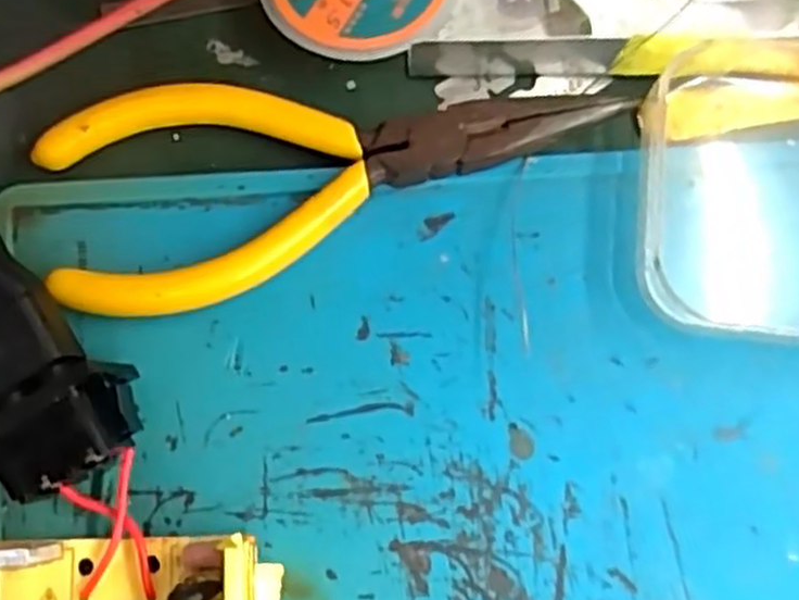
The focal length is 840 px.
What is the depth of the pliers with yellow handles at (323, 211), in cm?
18.5
